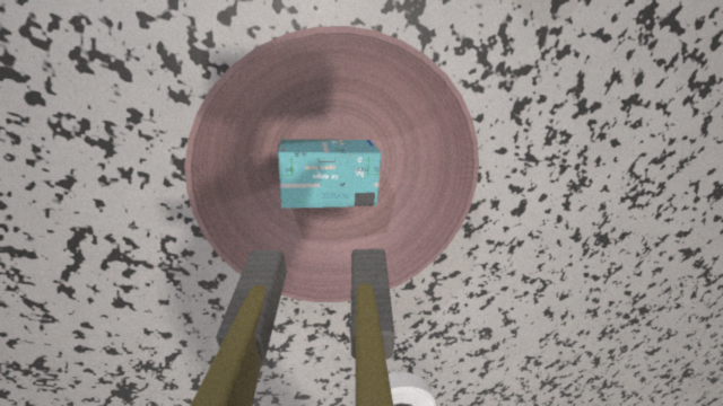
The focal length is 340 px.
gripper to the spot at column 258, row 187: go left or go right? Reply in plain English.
Looks like left.
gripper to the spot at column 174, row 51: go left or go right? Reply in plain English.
Looks like left.
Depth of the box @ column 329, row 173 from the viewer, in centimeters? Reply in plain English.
The box @ column 329, row 173 sits about 21.2 cm away.
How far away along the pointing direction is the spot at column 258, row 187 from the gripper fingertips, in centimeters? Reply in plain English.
14.4 cm from the fingertips.
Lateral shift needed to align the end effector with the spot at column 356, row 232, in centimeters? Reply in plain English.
0.9 cm to the right, roughly.
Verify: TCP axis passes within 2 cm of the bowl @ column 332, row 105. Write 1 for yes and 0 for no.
1
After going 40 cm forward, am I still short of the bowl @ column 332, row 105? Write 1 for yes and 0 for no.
0
